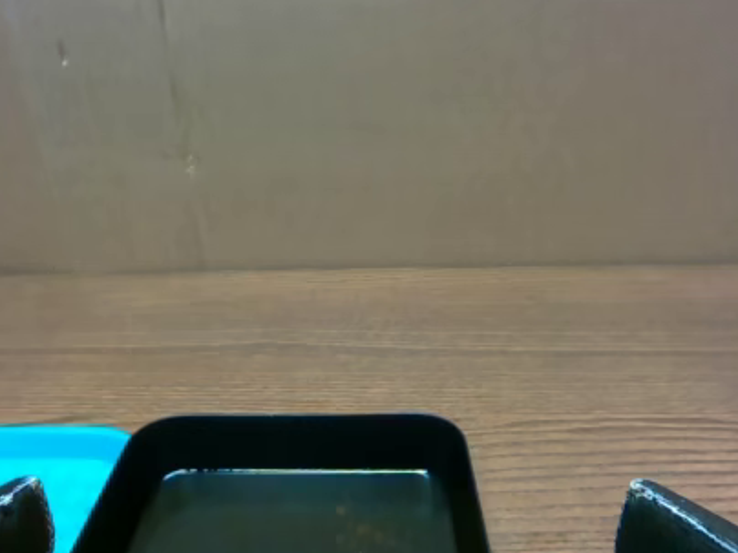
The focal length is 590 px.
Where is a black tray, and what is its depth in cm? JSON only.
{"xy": [249, 499], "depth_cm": 33.8}
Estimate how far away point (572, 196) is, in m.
0.593
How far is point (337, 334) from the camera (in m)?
0.511
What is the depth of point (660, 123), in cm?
55.7
